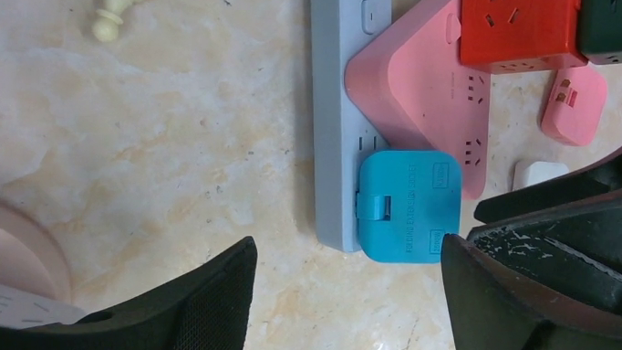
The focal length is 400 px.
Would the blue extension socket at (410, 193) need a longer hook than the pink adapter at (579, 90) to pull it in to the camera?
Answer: No.
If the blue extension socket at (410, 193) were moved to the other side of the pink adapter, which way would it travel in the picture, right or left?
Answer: Right.
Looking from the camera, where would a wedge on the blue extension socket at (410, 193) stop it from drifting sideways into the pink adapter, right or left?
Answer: Right.
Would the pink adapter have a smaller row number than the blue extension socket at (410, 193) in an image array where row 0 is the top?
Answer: Yes.
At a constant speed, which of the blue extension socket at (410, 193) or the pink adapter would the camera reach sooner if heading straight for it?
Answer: The blue extension socket.
